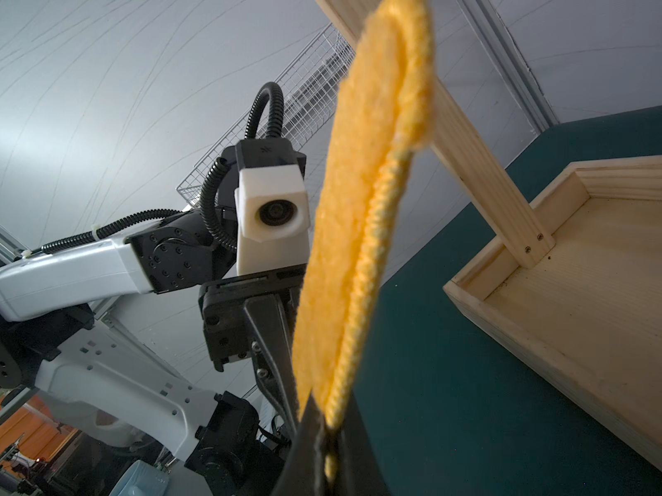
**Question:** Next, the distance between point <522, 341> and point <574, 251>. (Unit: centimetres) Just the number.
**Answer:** 16.8

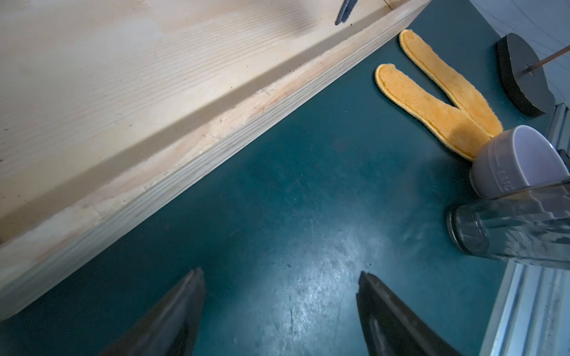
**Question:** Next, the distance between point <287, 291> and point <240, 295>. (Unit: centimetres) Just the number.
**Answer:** 3.9

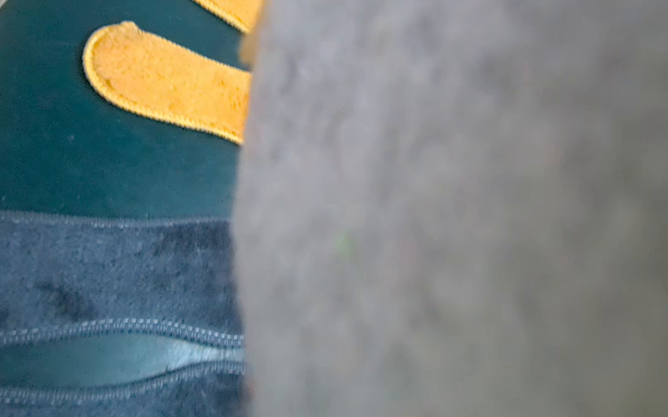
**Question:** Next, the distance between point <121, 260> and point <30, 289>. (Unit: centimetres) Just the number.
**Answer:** 4.2

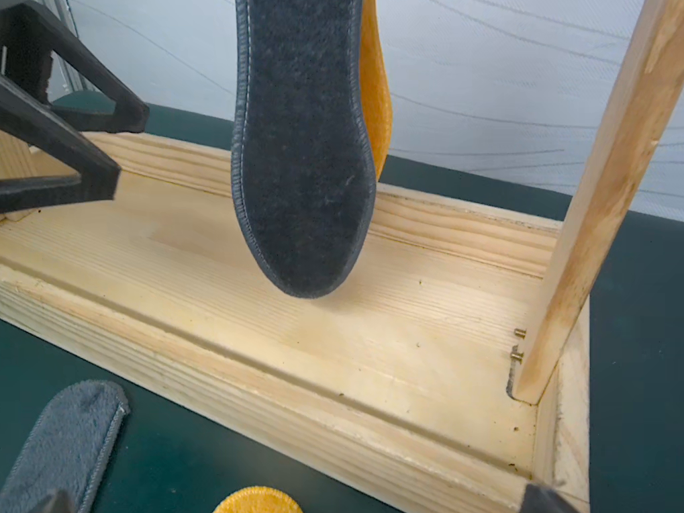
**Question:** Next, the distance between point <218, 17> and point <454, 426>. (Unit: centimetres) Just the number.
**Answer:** 57.1

